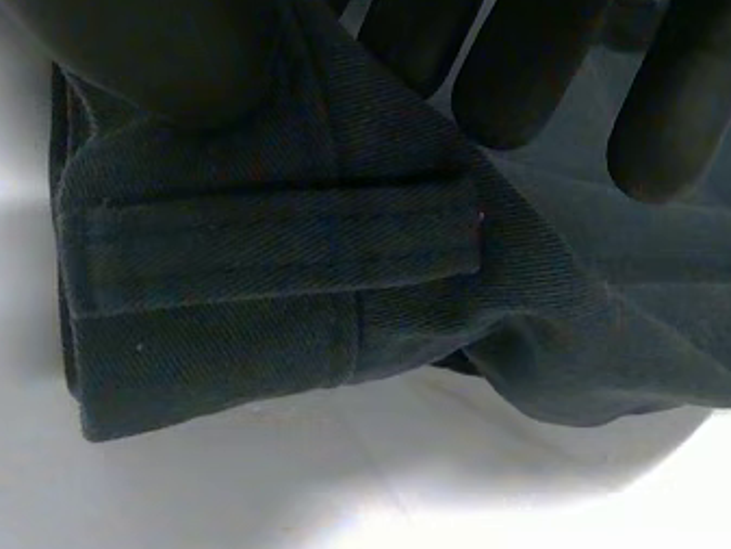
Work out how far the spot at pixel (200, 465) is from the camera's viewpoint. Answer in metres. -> 0.164 m.
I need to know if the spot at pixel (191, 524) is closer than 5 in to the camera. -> No.
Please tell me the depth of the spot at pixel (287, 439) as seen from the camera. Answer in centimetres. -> 17.4 cm.
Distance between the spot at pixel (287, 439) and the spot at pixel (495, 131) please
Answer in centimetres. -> 7.8 cm.
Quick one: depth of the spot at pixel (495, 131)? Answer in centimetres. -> 13.2 cm.
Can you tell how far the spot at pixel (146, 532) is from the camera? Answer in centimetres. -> 15.3 cm.
